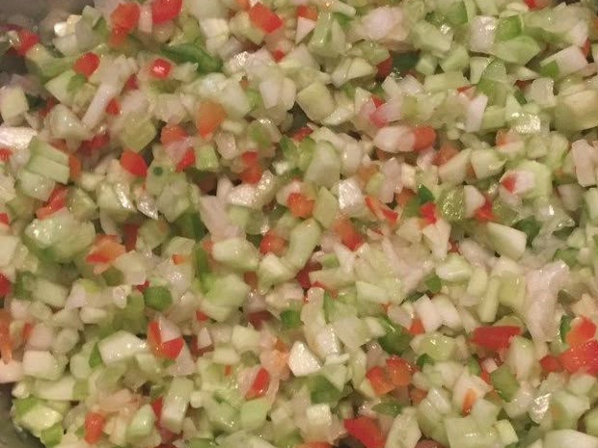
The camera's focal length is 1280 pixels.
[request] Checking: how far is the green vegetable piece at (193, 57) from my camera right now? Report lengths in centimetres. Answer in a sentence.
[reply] The distance between the lens and the green vegetable piece at (193, 57) is 36.7 cm.
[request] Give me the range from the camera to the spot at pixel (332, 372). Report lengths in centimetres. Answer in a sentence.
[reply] The spot at pixel (332, 372) appears at a camera distance of 33.7 cm.
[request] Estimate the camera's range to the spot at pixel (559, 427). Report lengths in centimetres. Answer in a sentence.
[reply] Relative to the camera, the spot at pixel (559, 427) sits at a depth of 33.5 cm.
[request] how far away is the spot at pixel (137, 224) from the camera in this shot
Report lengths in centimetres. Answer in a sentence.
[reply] The spot at pixel (137, 224) appears at a camera distance of 36.7 cm.
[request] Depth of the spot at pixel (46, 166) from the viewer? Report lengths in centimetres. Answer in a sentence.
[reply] The depth of the spot at pixel (46, 166) is 35.4 cm.
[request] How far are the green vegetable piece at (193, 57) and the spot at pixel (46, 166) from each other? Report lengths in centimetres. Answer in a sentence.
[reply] As the crow flies, the green vegetable piece at (193, 57) to the spot at pixel (46, 166) is 5.2 cm.
